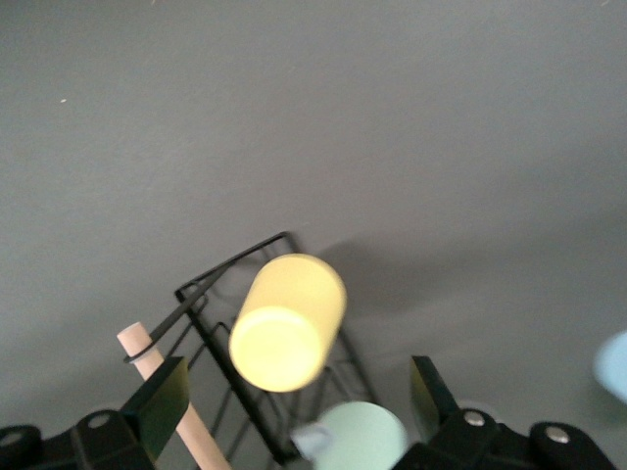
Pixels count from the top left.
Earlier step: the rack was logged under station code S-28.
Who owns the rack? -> Can't tell from the photo
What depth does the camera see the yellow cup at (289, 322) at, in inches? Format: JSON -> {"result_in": 8.8}
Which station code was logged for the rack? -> The rack was logged under station code S-28.
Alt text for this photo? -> Gripper near a black wire rack with pastel cups
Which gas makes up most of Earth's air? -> Nitrogen
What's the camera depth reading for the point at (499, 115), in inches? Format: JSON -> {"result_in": 13.2}
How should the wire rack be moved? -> Lift it gently and keep it level so nothing on it falls off.
